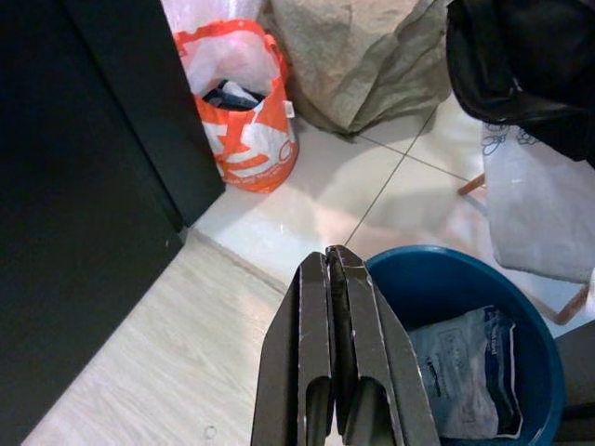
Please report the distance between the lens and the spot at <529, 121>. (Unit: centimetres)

46.2 cm

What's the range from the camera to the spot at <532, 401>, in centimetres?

47.2 cm

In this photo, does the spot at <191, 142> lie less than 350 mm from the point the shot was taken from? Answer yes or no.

No

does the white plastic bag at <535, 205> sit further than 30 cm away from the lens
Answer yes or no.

Yes

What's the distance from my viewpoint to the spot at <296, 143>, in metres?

0.966 m

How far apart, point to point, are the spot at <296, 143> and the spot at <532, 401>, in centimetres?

72.0 cm

